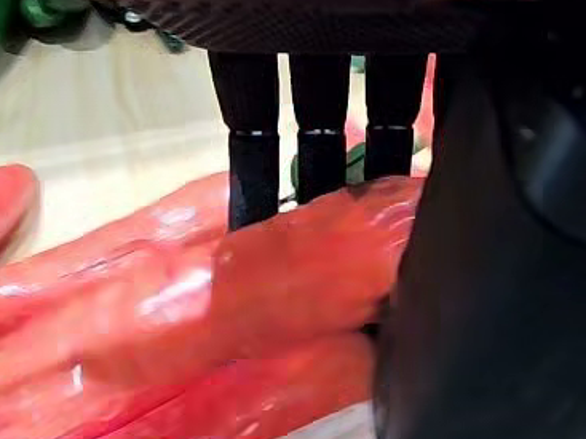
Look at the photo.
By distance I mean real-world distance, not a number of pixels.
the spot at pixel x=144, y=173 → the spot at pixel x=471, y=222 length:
23 cm
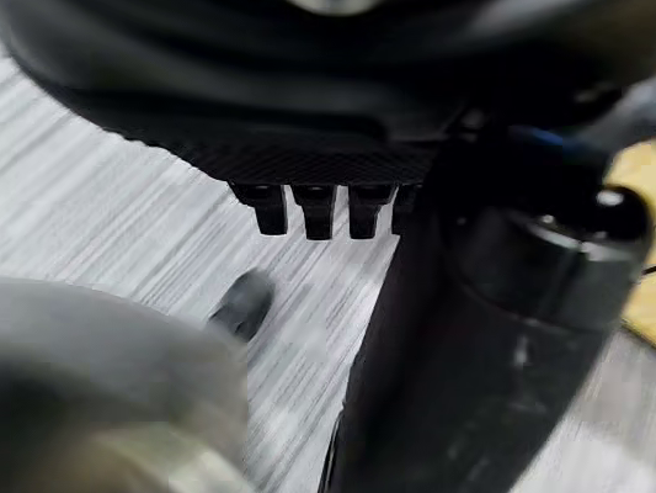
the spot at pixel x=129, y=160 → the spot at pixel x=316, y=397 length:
52 cm
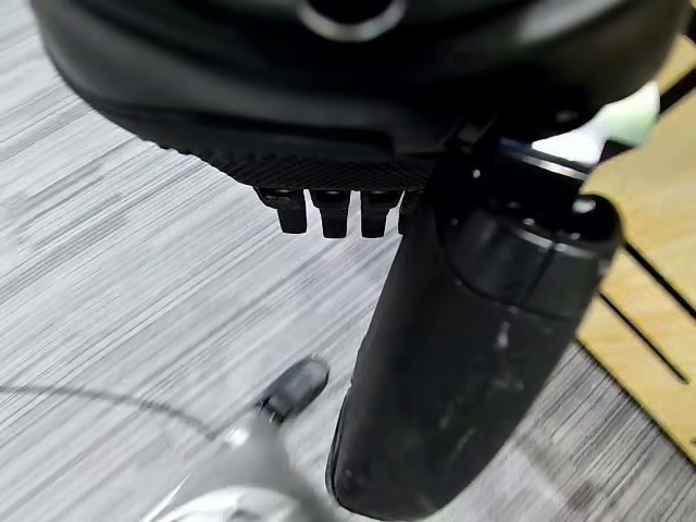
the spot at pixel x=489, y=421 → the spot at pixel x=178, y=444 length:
65 cm
